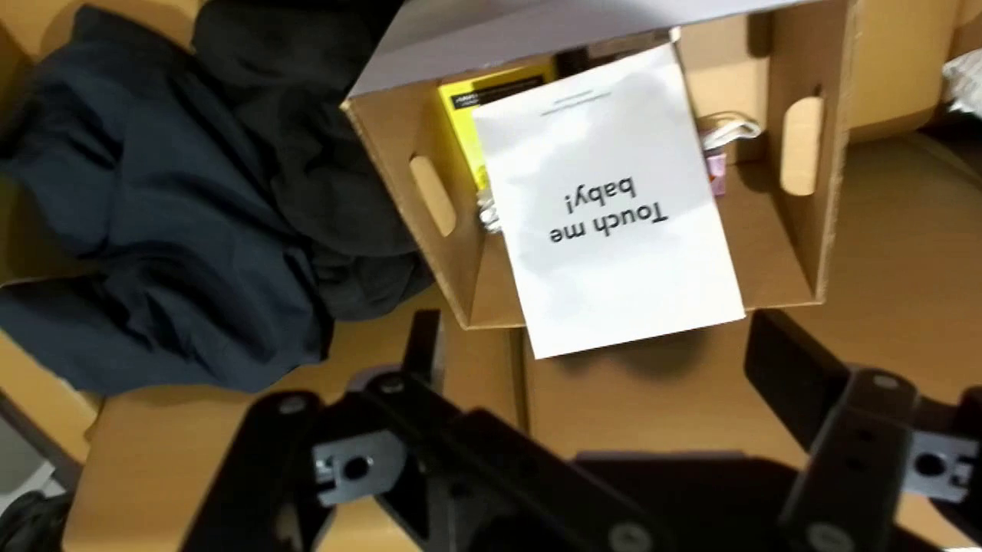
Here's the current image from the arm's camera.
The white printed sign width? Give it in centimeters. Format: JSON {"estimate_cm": 22.9}
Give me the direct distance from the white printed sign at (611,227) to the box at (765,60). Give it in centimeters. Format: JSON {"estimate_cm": 27.2}
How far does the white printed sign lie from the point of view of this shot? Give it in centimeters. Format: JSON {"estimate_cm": 62.5}
